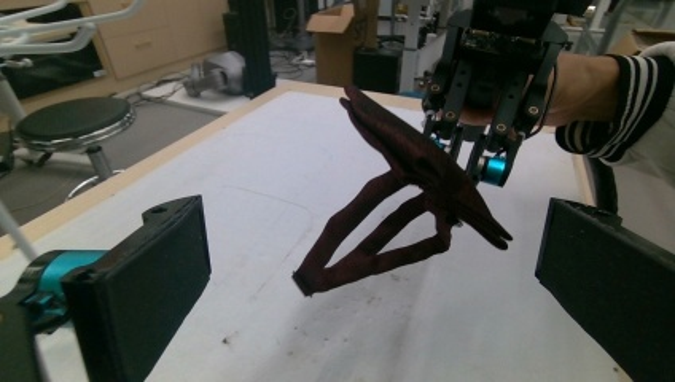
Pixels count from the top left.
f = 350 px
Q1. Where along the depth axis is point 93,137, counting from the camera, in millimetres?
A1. approximately 1004 mm

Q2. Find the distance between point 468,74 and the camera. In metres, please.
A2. approximately 0.217 m

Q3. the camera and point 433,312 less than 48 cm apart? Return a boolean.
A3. true

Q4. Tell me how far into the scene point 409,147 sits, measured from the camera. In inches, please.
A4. approximately 6.0 in

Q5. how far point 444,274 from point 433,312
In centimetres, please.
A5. approximately 4.3 cm

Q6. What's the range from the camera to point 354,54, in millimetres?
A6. approximately 2225 mm

